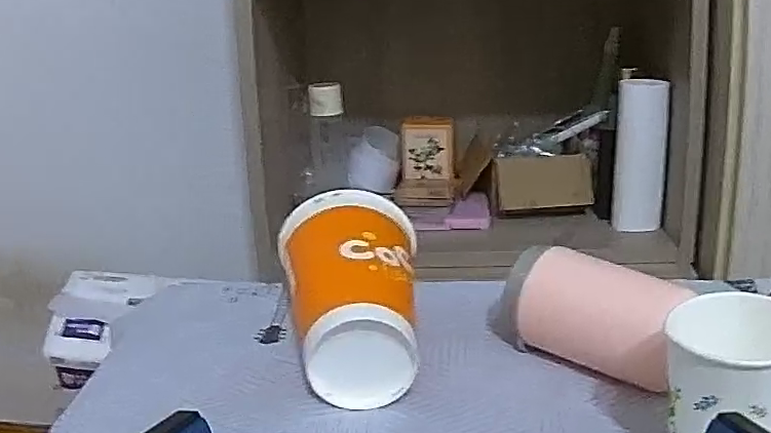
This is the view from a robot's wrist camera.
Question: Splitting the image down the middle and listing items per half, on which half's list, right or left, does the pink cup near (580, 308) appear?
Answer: Right.

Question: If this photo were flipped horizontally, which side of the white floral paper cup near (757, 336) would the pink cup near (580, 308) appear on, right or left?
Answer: Right.

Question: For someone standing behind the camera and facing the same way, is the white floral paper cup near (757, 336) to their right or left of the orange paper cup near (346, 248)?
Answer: Right.

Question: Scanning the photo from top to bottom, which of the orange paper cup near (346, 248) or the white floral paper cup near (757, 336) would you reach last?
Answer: The white floral paper cup.

